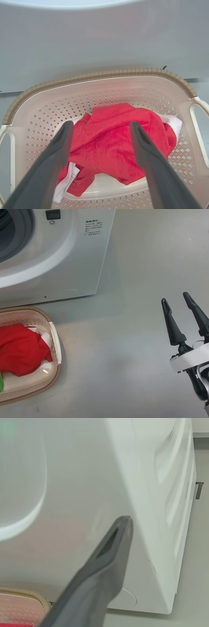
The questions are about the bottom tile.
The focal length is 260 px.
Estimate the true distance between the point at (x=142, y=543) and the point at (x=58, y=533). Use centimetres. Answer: 11.6 cm
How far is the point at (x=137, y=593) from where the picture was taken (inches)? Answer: 17.3 in
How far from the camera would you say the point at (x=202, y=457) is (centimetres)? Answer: 85.6 cm
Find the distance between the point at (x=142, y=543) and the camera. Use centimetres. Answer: 33.4 cm
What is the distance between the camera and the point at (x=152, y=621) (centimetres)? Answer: 50.4 cm
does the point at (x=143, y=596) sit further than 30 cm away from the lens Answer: yes
